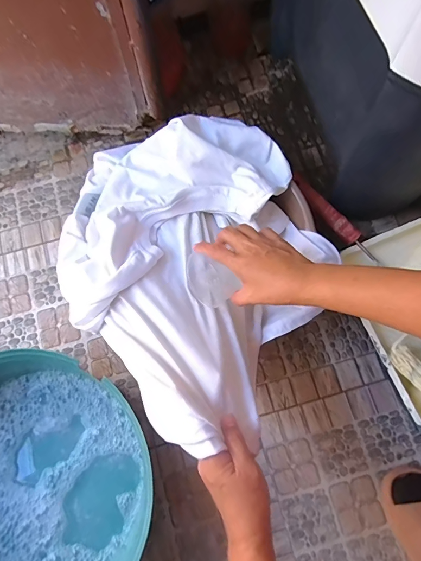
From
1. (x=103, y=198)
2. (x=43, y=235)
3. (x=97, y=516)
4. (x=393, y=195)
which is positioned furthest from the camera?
(x=43, y=235)

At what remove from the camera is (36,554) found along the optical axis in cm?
53.1

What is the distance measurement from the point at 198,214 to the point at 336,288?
245 mm

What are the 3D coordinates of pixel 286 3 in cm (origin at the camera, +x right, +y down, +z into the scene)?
(12.4, -45.3, 59.2)

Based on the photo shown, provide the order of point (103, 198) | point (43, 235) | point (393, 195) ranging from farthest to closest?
1. point (43, 235)
2. point (393, 195)
3. point (103, 198)

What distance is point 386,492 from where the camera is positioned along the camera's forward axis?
0.54 metres

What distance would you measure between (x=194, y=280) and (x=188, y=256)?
33mm

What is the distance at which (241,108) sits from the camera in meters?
0.73

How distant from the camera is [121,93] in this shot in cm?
59.2

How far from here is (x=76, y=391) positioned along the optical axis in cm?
59.5

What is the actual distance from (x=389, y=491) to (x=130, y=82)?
0.74m

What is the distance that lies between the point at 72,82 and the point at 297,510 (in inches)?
29.60

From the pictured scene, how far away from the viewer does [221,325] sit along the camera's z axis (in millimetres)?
459

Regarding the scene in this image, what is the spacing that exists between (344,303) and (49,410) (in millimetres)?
491

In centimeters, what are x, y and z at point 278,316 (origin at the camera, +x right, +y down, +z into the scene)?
(9.4, 5.0, 50.5)

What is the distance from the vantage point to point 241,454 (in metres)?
0.35

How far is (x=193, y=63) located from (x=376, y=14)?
47.3 centimetres

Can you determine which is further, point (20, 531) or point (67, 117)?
point (67, 117)

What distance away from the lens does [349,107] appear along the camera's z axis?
1.588 ft

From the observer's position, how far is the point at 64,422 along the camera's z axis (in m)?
0.58

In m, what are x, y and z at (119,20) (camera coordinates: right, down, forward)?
(-0.117, -0.335, 0.467)

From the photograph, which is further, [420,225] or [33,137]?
[33,137]

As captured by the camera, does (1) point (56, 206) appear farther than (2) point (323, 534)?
Yes
